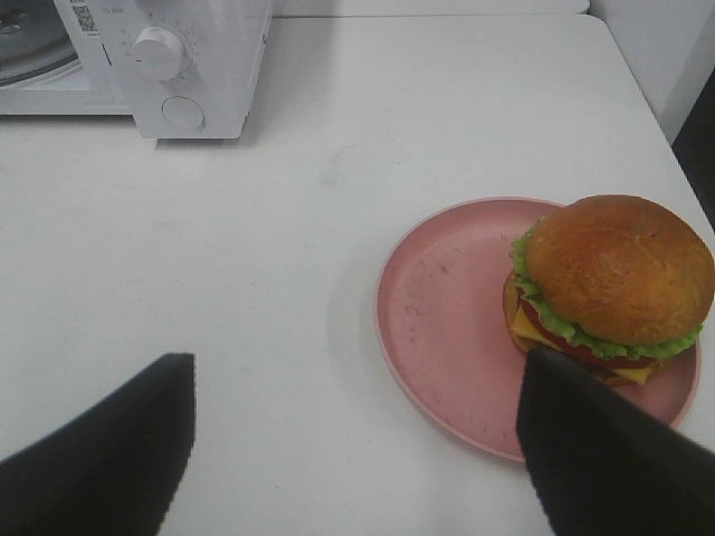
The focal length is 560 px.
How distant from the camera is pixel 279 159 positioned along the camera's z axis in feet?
1.714

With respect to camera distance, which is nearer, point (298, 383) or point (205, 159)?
point (298, 383)

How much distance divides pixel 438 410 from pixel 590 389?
27.2 centimetres

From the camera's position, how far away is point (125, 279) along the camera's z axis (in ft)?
1.440

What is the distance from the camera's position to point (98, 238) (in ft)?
1.530

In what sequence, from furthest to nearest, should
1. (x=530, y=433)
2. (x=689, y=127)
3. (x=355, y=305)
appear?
1. (x=689, y=127)
2. (x=355, y=305)
3. (x=530, y=433)

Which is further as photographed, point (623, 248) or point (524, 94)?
point (524, 94)

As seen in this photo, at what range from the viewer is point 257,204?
1.595 feet

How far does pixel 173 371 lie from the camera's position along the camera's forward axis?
0.105 m

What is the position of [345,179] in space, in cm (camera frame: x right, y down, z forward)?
(-1.1, -6.1, 50.3)

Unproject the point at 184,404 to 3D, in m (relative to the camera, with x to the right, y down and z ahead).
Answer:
(-0.034, 0.031, 0.111)

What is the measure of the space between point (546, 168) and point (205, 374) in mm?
342

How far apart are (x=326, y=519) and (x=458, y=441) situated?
0.093 meters

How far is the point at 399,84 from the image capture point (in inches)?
23.32

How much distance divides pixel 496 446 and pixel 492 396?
0.032 metres

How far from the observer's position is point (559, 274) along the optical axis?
32.1 cm

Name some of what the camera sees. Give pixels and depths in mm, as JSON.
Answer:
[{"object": "counter", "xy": [336, 223], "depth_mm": 470}, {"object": "pink dish", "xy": [447, 324], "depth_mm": 399}]

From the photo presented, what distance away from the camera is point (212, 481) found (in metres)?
0.341
